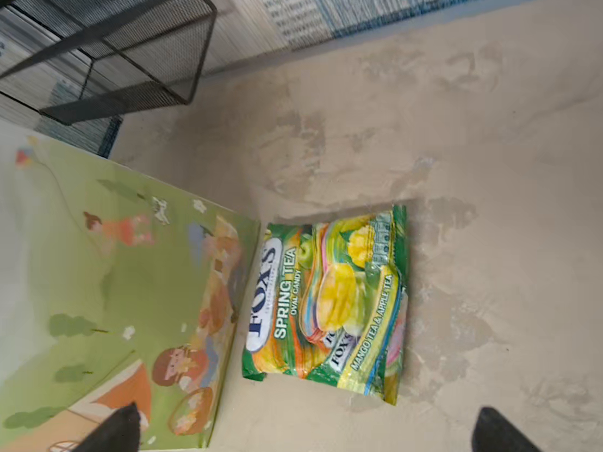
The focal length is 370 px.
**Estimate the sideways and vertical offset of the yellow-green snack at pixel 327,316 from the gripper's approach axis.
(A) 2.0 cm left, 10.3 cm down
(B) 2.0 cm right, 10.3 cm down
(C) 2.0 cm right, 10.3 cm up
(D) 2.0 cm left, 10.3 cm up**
(B)

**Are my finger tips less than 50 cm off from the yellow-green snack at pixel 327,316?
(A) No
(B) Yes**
(B)

